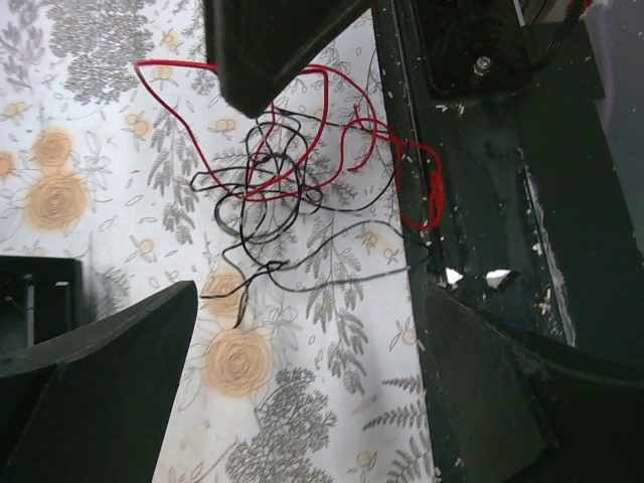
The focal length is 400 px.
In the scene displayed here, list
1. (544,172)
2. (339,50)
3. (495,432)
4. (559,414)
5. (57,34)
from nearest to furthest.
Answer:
(559,414) < (495,432) < (544,172) < (339,50) < (57,34)

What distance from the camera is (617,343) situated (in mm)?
225

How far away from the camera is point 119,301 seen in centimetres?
25.2

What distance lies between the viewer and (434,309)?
140 millimetres

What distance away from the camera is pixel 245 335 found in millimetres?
241

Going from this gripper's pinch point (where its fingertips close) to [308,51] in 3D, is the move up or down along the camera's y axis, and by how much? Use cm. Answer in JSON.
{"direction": "up", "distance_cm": 7.0}

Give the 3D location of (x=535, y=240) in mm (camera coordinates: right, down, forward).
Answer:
(139, -3, 245)

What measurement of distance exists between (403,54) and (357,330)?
0.20 m

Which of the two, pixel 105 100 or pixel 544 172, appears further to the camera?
pixel 105 100

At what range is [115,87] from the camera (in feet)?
0.96

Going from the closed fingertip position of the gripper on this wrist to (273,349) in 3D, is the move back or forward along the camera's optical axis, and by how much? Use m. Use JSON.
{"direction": "forward", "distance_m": 0.089}

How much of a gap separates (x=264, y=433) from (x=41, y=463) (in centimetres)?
17.4

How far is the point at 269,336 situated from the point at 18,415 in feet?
0.60

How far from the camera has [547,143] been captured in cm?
25.9

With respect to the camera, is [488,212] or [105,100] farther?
[105,100]

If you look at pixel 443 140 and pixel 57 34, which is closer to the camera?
pixel 443 140

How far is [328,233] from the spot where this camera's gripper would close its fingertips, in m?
0.11

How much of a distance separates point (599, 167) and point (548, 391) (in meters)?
0.24

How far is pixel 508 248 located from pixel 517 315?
0.04 m

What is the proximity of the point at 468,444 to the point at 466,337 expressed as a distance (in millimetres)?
30

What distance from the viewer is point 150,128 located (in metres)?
0.28

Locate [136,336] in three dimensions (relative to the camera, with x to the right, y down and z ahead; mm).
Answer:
(-45, 23, 100)

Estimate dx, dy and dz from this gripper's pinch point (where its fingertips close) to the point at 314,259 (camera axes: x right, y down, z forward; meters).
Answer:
(0.002, -0.009, 0.101)

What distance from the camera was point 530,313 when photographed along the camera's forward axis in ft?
0.77

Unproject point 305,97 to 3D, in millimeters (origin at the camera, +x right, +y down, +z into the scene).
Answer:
(-6, -105, 280)

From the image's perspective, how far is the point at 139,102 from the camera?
28.8cm

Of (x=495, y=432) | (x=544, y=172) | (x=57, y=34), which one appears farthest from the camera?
(x=57, y=34)
